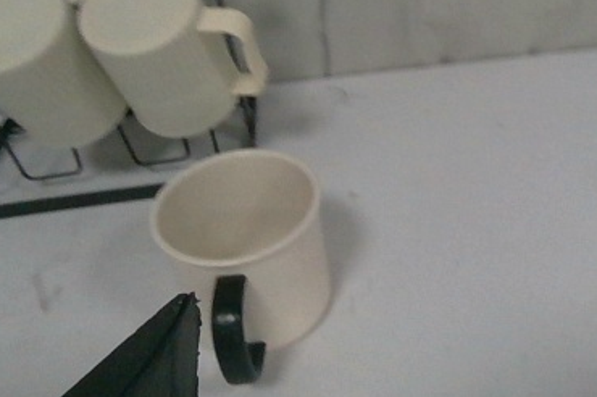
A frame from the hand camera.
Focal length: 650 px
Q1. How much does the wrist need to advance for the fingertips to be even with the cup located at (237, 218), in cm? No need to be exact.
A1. 27 cm or so.

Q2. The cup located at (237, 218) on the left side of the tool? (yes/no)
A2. Yes

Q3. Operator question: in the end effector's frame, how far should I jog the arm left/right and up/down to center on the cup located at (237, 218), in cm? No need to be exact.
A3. Move 10 cm to the left and 18 cm down.

